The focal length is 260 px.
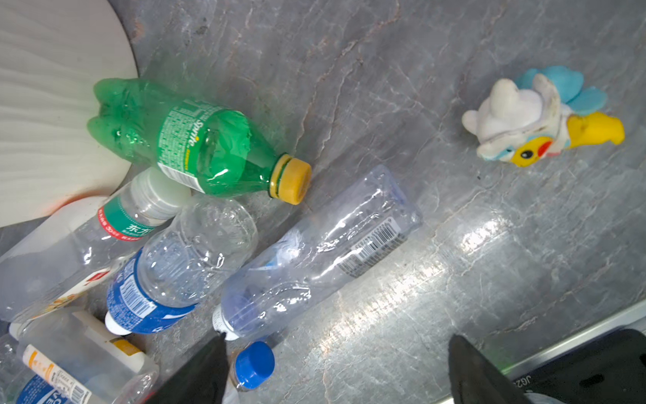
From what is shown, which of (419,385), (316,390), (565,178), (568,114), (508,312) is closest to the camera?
(568,114)

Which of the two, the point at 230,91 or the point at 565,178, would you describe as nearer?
the point at 565,178

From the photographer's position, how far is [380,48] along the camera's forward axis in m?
0.182

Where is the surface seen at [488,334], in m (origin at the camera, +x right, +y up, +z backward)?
(0.129, -0.096, -0.191)

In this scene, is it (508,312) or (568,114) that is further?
(508,312)

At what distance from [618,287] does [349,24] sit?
253 mm

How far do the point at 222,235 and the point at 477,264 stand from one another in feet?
0.633

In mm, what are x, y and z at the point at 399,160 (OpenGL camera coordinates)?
(58, 29, -190)

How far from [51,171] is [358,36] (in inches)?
9.74

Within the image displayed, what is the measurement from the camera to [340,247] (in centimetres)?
16.5

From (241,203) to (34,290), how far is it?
193 millimetres

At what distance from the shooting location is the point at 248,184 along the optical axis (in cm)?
18.2

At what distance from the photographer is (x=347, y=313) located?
0.224 metres

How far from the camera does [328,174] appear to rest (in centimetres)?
20.9

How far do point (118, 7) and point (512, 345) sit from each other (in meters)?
0.424

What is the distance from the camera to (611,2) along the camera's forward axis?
0.140 meters

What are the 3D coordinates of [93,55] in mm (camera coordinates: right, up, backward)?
(-177, 106, -210)

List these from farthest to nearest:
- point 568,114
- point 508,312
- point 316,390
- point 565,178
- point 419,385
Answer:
1. point 316,390
2. point 419,385
3. point 508,312
4. point 565,178
5. point 568,114

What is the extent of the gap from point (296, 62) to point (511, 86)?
14.6cm

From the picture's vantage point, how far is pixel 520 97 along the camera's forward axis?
12.6 centimetres

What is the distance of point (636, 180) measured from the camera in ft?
0.491

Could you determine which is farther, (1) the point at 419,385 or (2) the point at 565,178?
(1) the point at 419,385

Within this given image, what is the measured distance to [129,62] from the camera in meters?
0.237
